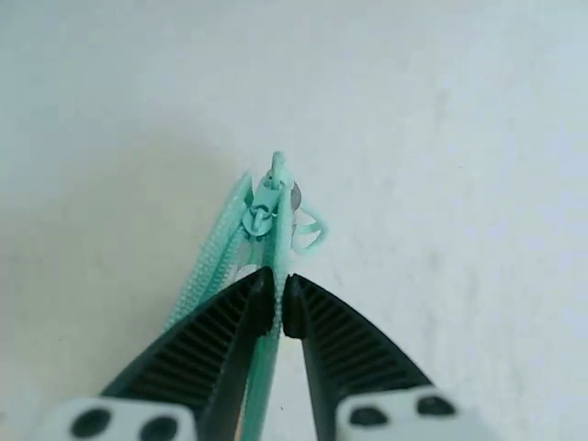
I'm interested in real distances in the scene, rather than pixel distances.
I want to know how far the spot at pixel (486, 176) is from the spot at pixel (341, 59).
about 14.9 cm
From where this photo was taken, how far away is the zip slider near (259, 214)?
about 16.2 cm
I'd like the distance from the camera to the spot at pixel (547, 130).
about 33.3 cm
